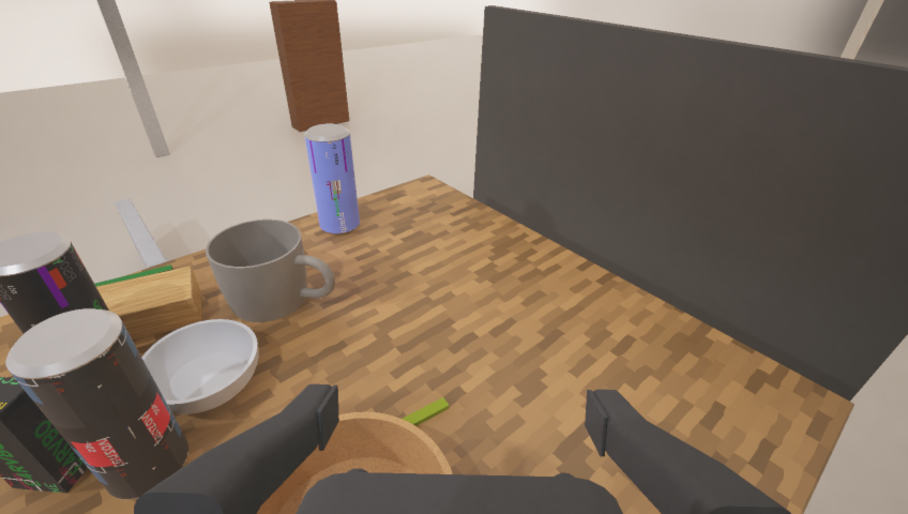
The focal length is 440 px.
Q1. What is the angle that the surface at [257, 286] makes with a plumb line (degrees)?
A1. 2

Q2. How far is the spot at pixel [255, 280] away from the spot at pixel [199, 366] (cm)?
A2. 9.0

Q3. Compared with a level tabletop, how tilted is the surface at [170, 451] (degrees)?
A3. 90

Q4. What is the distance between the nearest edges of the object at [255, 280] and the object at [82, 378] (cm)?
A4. 12.2

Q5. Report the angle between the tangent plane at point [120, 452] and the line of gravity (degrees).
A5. 0

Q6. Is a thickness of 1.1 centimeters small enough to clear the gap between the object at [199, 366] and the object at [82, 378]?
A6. no

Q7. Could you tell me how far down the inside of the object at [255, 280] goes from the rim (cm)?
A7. 6.5

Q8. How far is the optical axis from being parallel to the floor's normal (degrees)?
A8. 55

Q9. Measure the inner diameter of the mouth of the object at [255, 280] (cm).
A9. 8.4

